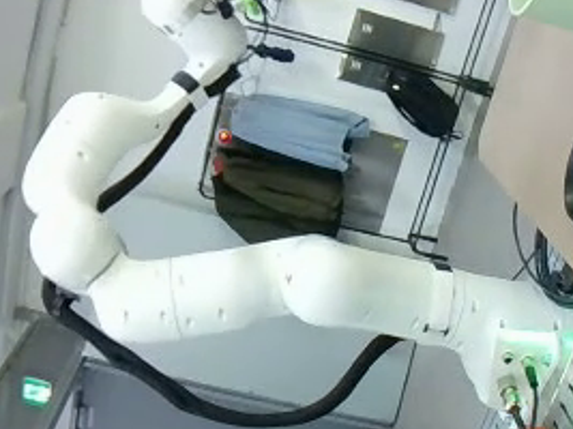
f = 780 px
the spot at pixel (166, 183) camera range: 4486 millimeters
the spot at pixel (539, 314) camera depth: 979 millimeters
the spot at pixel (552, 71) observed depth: 893 millimeters
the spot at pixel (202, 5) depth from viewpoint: 1076 millimeters
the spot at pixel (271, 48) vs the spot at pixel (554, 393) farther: the spot at pixel (271, 48)
